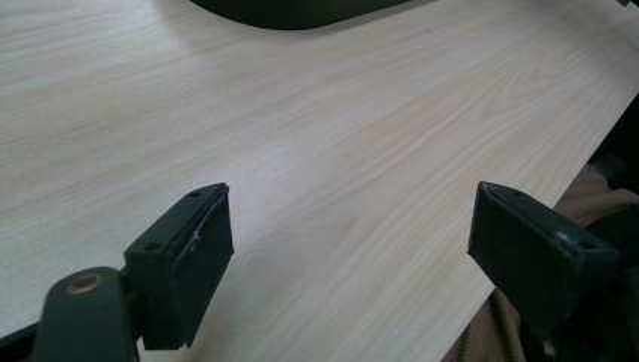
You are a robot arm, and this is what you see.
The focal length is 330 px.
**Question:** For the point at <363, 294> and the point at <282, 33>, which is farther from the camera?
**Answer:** point at <282, 33>

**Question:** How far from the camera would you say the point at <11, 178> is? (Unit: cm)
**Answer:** 12.3

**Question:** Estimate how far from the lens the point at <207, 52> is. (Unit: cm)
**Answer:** 17.9

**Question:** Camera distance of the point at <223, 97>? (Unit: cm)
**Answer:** 16.9

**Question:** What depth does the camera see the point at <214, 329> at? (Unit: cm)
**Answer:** 12.1

